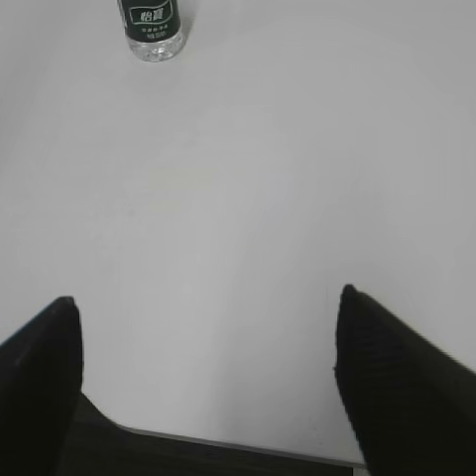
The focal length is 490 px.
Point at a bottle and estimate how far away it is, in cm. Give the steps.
Pixel: (155, 35)
Opposite edges: (126, 33), (180, 21)
Apparent span = sqrt((180 - 126)^2 + (33 - 21)^2) = 55 px
True span ≈ 5.6 cm
Distance = focal length * true span / apparent span = 490 * 5.6 / 55 = 49.9 cm
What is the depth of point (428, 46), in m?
0.511
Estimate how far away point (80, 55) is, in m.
0.540
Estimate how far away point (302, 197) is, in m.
0.410
